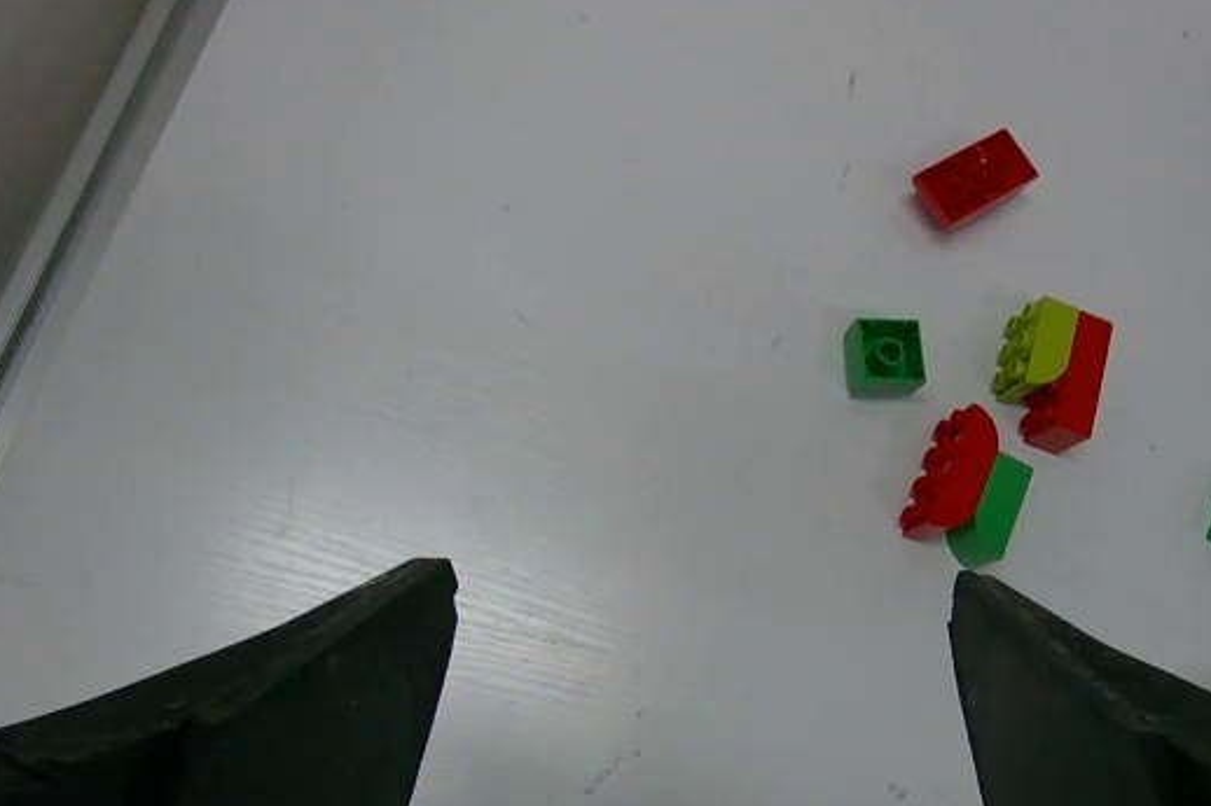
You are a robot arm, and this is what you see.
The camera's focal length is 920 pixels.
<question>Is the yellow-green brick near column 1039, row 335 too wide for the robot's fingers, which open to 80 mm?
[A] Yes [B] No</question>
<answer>[B] No</answer>
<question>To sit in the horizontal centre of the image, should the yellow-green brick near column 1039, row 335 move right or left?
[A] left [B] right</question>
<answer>[A] left</answer>
